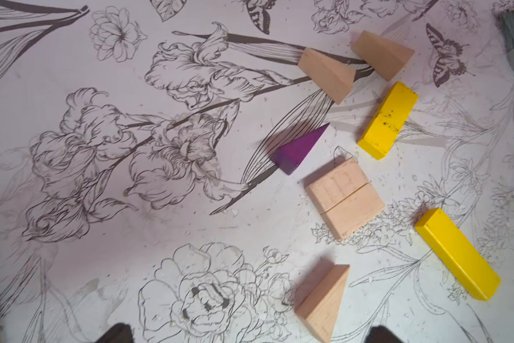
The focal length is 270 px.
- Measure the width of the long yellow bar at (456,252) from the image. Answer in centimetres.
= 3.3
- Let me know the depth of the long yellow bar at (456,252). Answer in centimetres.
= 27.1
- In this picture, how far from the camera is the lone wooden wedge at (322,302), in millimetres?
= 224
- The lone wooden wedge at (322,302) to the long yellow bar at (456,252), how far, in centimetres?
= 15.8
